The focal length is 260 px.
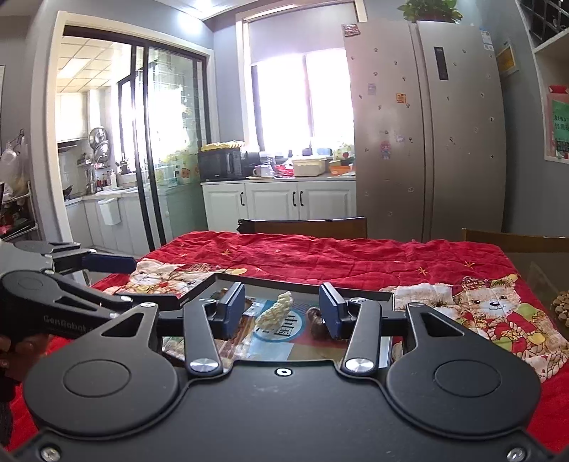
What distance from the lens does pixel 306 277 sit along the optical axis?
0.52m

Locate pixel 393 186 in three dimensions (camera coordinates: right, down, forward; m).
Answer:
(0.603, -0.205, 1.358)

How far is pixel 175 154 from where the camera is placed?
2167 mm

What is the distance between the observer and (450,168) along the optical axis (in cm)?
120.2

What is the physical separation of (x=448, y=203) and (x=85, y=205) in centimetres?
406.3

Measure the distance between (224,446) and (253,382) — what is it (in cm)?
1.9

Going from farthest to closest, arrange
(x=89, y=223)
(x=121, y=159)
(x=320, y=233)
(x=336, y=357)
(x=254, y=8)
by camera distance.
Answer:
1. (x=121, y=159)
2. (x=89, y=223)
3. (x=254, y=8)
4. (x=320, y=233)
5. (x=336, y=357)

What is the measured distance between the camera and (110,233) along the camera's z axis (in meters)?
2.81

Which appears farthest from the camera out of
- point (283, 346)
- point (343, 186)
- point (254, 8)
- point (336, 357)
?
point (254, 8)

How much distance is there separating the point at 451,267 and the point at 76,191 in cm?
447.9

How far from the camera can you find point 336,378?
0.05m

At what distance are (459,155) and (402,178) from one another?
14.45 inches

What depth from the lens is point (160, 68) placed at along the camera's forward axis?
6.123ft

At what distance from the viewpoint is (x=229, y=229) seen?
2.30 metres

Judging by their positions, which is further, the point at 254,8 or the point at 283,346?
the point at 254,8

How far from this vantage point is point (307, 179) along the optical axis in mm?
1922

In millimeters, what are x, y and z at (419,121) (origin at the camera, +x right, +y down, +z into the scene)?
(727, -550, 1203)

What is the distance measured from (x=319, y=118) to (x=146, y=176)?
4.998 ft

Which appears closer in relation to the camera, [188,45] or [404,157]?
[404,157]

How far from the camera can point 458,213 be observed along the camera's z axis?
123.6 centimetres

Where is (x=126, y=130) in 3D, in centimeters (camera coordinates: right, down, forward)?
(-227.3, -136.6, 320.1)

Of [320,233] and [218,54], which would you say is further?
[218,54]

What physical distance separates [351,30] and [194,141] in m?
1.73
